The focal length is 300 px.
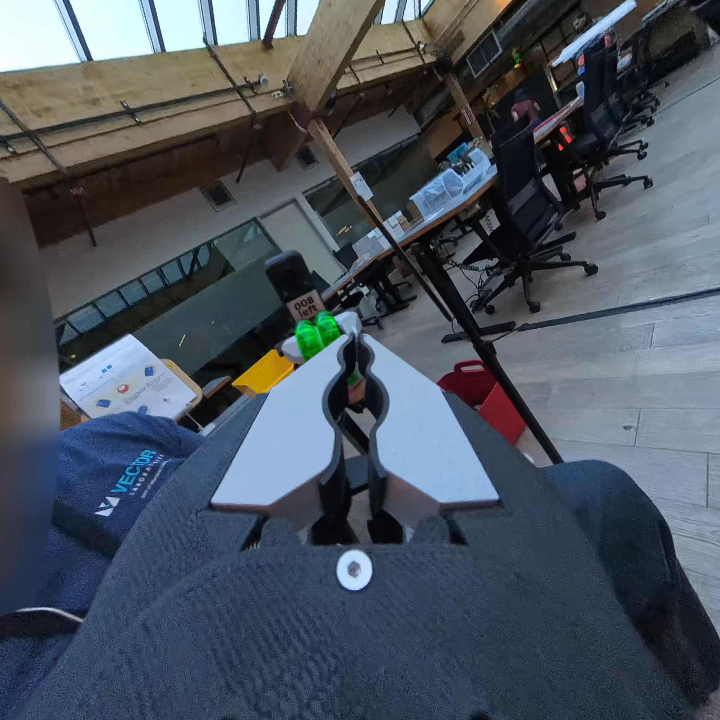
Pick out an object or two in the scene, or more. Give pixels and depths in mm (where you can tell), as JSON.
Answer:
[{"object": "black stand pole", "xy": [467, 323], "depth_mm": 738}, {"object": "red bin", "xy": [487, 393]}, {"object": "yellow bin", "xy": [265, 372], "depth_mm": 1214}, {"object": "yoyo", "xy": [308, 337], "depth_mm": 196}]

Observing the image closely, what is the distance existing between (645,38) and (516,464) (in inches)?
304.80

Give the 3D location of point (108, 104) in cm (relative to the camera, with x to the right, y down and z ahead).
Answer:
(-263.5, -268.2, 316.6)

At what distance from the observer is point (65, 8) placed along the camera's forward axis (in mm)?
2843

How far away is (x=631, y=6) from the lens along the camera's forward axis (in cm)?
428.9

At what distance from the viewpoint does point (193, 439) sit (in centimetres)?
43.3

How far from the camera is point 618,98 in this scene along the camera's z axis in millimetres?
3000

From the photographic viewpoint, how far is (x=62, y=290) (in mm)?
3741

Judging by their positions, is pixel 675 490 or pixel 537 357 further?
pixel 537 357

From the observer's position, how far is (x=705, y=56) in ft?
16.238

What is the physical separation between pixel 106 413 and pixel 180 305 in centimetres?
401.0

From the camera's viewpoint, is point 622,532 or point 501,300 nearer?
point 622,532

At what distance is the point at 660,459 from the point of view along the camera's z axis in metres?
0.861

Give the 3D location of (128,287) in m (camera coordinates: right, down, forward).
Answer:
(-3.195, -0.994, 4.161)

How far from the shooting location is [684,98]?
12.431ft

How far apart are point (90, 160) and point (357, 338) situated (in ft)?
14.484

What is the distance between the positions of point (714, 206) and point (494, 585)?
104.17 inches
